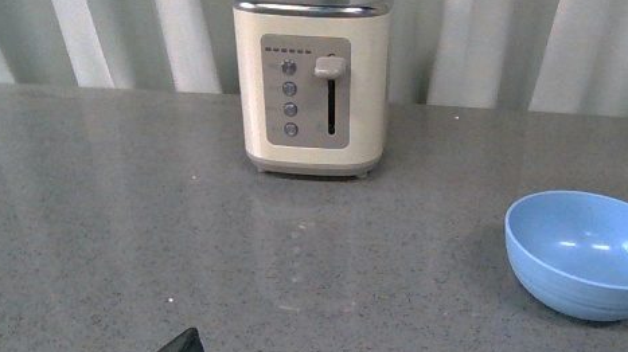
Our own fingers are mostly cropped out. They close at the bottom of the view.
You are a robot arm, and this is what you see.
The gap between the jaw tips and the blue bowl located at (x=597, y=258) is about 0.388 metres.
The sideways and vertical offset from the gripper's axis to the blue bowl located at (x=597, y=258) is 0.180 metres to the right and 0.170 metres down.
